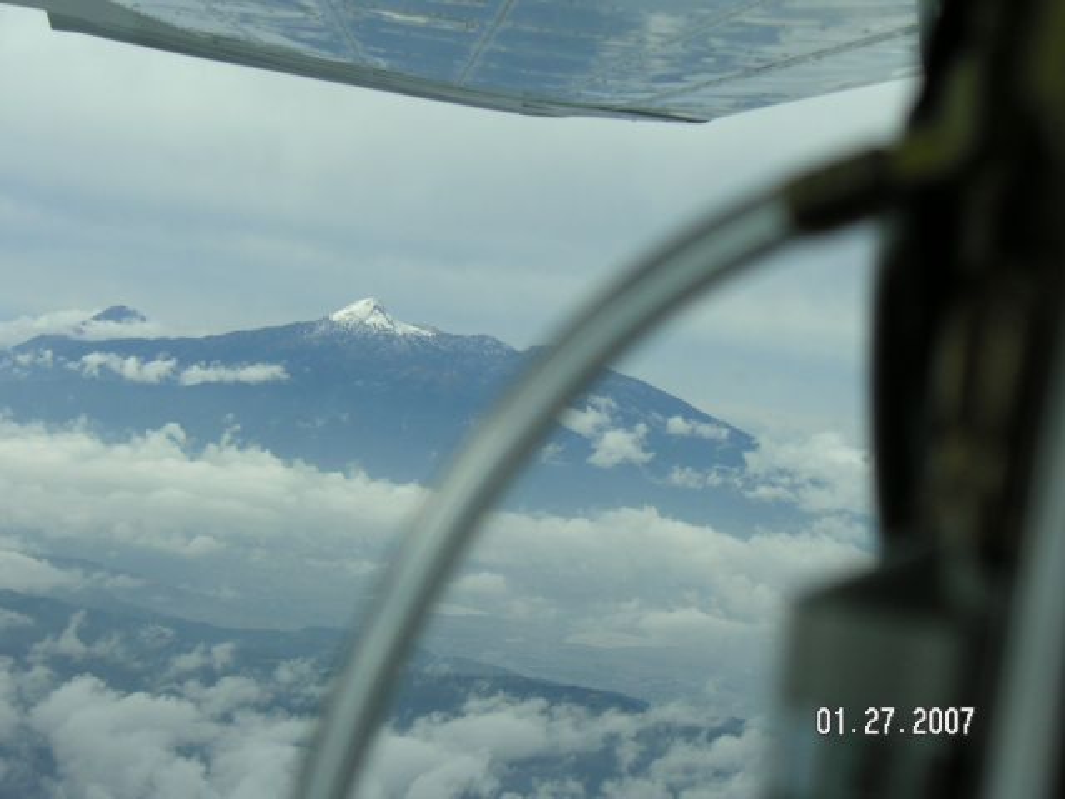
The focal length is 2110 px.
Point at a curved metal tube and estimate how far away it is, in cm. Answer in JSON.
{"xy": [508, 456], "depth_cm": 50.0}
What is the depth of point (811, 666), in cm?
49.0
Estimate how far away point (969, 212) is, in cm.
49.3
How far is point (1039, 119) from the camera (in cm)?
47.1
